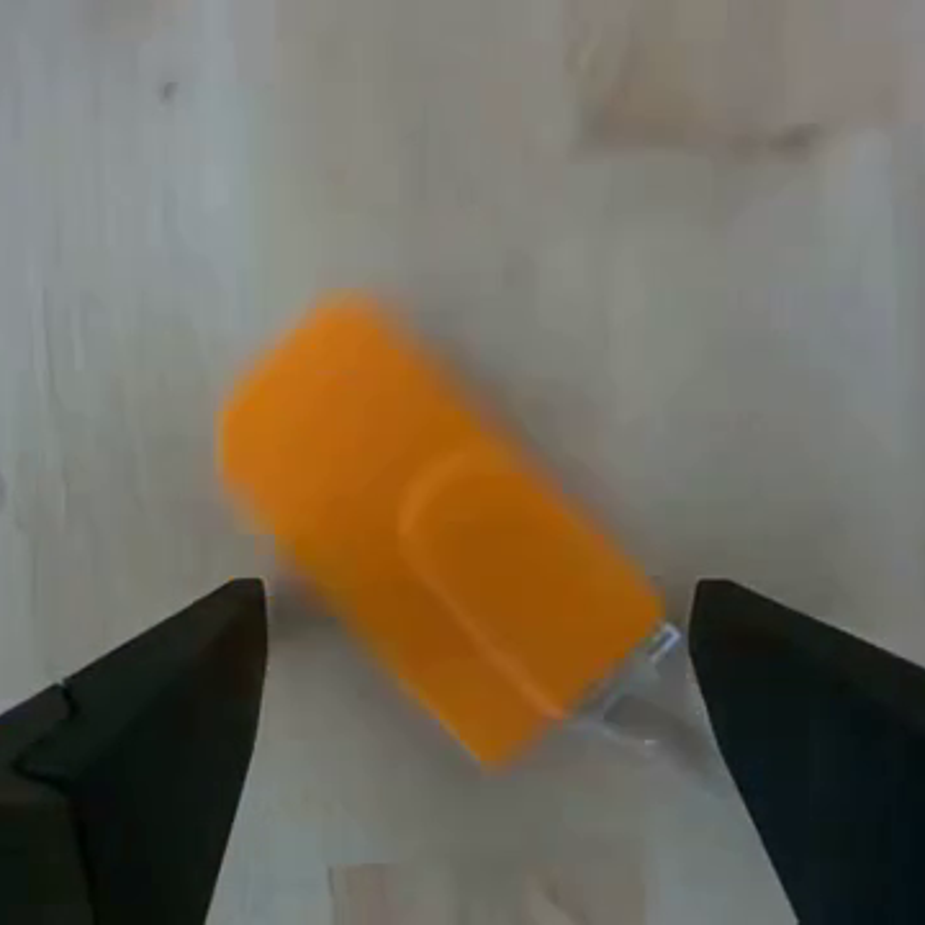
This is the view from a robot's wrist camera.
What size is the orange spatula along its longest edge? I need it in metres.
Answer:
around 0.061m
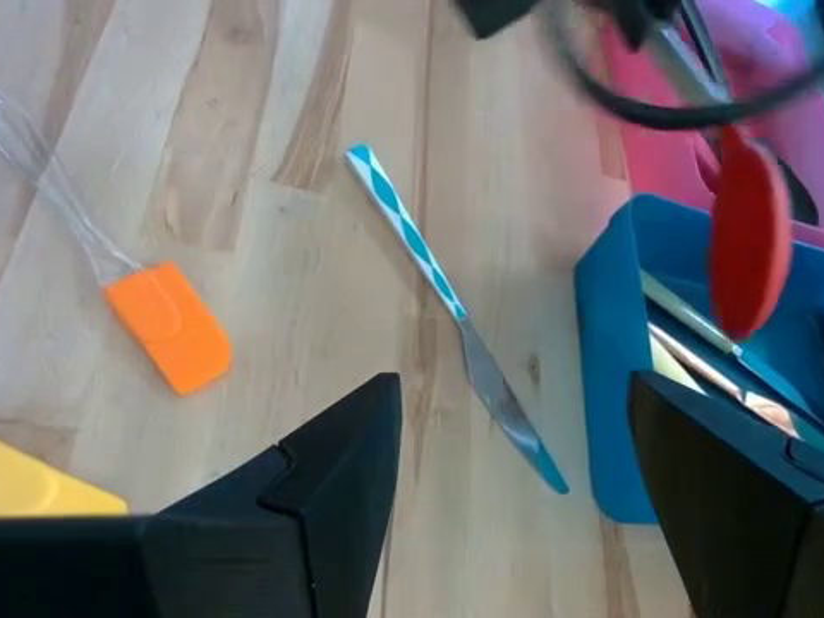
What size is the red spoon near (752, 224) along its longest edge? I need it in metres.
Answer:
around 0.087m
